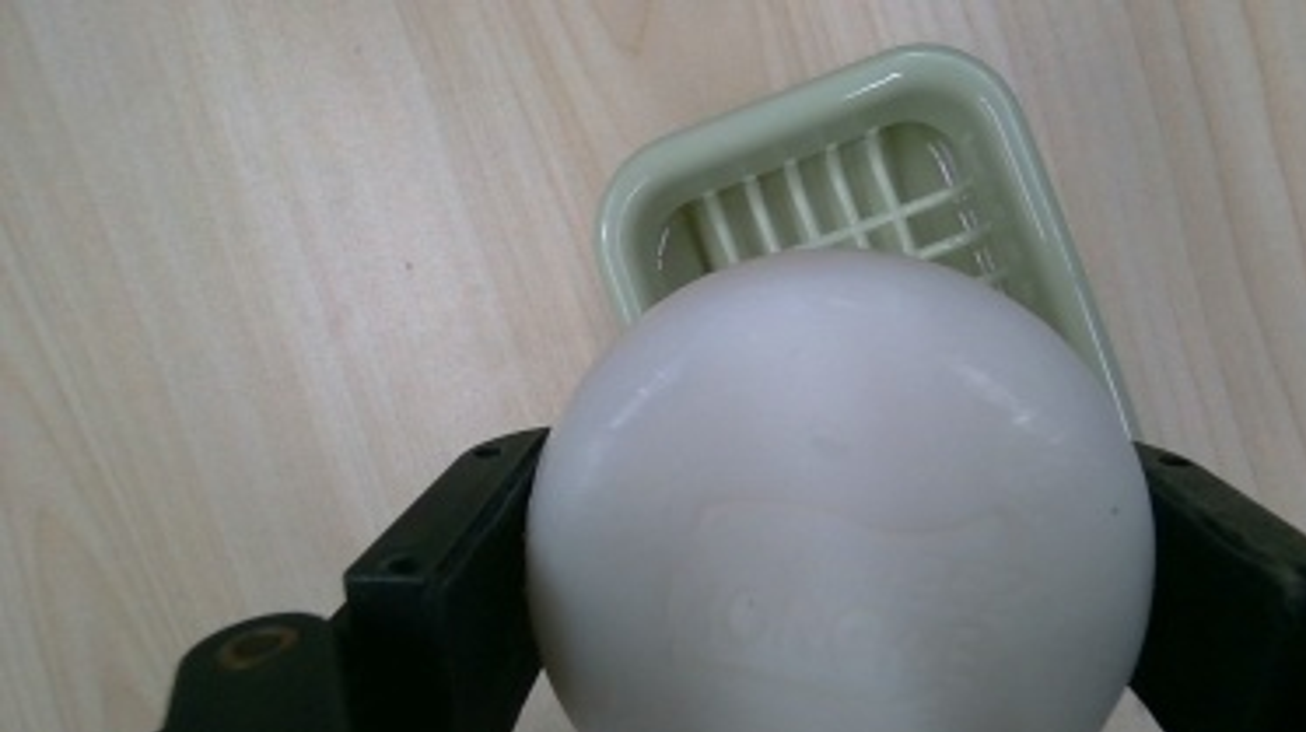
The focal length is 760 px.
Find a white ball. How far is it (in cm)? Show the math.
Location: (842, 534)
Edges: (530, 546), (1150, 546)
Size in the image = 1150 - 530 = 620 px
Physical size: about 6.0 cm
Depth = focal length * physical size / size in the image = 760 * 6.0 / 620 = 7.4 cm
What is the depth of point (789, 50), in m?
0.172
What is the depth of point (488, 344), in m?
0.176
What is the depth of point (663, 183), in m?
0.140
